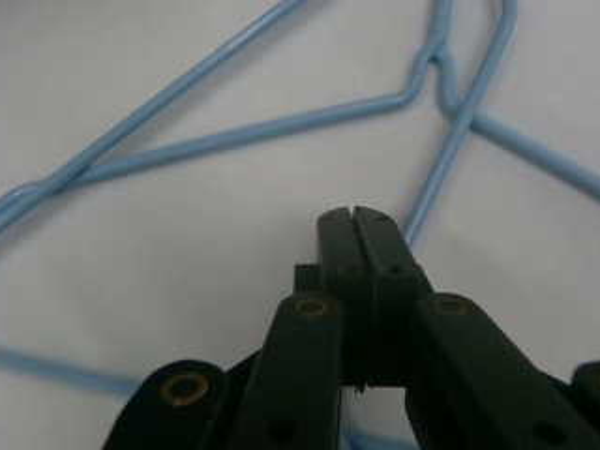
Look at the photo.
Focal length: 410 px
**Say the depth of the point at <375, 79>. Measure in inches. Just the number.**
5.0

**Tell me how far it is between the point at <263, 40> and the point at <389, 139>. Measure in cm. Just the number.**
5.4

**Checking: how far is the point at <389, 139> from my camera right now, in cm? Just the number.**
12.4

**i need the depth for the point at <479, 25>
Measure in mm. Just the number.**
128

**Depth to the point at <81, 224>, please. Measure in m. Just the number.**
0.130

